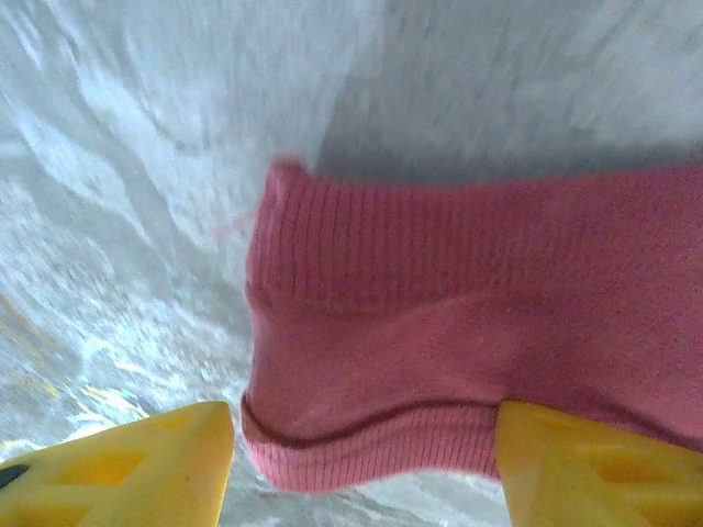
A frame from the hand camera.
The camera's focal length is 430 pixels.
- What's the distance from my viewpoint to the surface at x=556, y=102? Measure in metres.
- 0.066 metres.
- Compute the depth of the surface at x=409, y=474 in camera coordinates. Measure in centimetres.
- It's 12.8 centimetres away.
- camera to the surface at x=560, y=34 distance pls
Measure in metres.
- The camera is 0.061 metres from the surface at x=560, y=34.
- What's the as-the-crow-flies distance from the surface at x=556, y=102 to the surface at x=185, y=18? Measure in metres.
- Estimated: 0.059 metres.
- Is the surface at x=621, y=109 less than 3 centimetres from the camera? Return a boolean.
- False
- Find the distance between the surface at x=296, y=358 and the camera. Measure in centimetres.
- About 8.2 centimetres from the camera.
